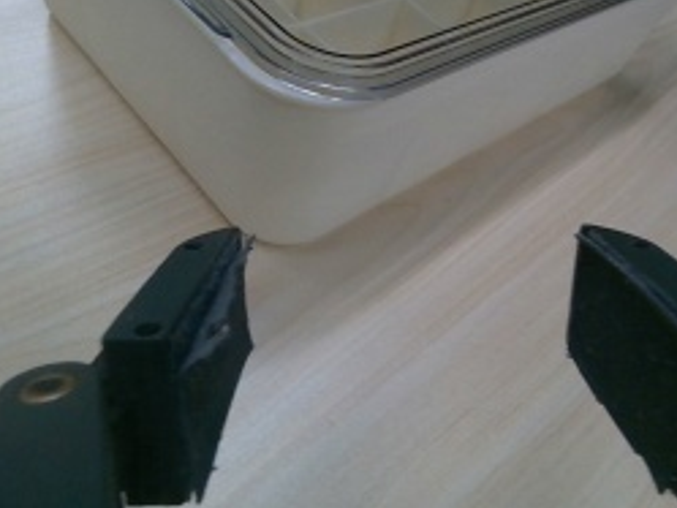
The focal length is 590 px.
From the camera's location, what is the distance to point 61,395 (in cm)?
6.3

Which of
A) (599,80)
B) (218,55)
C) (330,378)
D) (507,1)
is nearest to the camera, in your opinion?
(218,55)

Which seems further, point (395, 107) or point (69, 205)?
point (69, 205)

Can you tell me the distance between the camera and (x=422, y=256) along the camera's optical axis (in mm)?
235

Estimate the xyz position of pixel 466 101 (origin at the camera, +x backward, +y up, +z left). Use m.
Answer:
(-0.215, 0.056, -0.047)

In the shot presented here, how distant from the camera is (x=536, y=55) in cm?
22.5

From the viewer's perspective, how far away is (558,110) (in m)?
0.32

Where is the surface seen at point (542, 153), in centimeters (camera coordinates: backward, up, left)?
(-29.2, 5.1, -10.3)

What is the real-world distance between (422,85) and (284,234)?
0.246 ft

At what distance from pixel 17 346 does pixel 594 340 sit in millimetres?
161

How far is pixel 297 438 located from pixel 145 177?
11.4 cm

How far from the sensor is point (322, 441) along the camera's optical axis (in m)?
0.18

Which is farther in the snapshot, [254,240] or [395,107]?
[254,240]

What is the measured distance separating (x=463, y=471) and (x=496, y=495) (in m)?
0.01

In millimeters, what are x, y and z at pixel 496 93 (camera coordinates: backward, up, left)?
(-229, 63, -62)

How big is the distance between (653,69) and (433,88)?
267 mm

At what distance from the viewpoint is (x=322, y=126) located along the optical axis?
163mm

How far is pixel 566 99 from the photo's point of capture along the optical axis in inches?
12.29

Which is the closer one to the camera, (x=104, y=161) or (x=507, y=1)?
(x=104, y=161)

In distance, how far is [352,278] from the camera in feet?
0.73

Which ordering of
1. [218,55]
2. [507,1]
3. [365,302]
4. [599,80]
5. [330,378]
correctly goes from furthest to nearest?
1. [599,80]
2. [507,1]
3. [365,302]
4. [330,378]
5. [218,55]

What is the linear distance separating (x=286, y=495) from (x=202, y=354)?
116 mm

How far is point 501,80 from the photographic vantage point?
221mm
